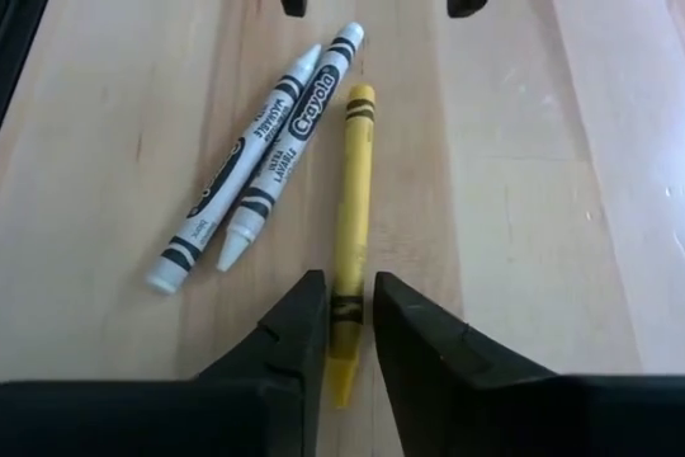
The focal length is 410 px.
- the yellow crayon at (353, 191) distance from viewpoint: 0.116m.
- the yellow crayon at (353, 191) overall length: 0.093m.
